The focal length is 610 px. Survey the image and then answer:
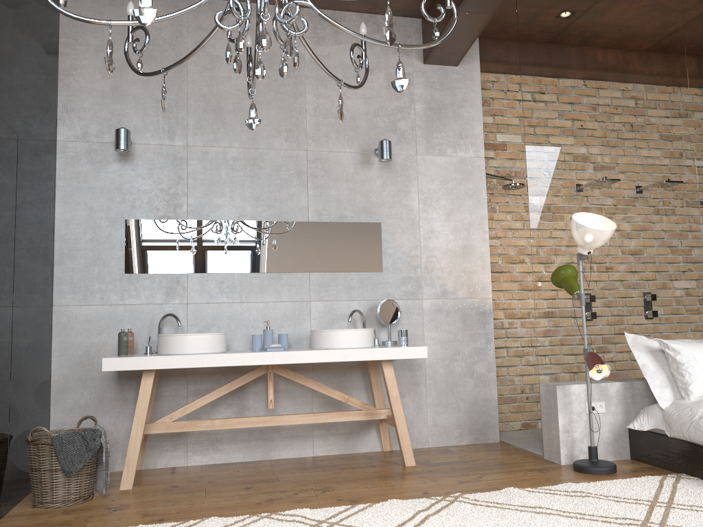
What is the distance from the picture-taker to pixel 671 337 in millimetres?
4369

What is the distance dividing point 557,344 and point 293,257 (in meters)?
1.94

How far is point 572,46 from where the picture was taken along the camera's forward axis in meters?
4.45

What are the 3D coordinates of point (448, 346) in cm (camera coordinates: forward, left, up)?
(465, -74, -63)

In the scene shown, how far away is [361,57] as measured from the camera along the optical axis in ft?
9.15

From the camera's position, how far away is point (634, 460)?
392 centimetres

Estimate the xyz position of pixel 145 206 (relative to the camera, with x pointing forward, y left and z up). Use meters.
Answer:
(4.26, 1.44, 0.40)

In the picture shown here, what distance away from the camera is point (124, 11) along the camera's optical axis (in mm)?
4371

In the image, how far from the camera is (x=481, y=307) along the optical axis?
15.6 ft

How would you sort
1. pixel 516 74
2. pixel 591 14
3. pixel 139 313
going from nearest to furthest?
pixel 139 313, pixel 591 14, pixel 516 74

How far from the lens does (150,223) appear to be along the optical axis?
424cm

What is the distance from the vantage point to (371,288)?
4560 mm

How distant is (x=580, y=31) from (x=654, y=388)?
102 inches

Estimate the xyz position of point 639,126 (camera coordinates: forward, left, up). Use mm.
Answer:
(4505, -2131, 1014)

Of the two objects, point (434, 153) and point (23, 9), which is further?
point (434, 153)

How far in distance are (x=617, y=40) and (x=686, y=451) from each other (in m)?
2.94

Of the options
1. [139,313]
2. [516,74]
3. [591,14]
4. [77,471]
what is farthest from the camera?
[516,74]

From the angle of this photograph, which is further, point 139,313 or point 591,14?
point 591,14

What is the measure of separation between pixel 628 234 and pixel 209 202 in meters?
3.02

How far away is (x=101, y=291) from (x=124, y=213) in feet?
1.82

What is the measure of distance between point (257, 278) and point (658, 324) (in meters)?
2.89

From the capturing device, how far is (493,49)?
5.27 meters

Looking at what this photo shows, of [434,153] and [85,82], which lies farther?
[434,153]
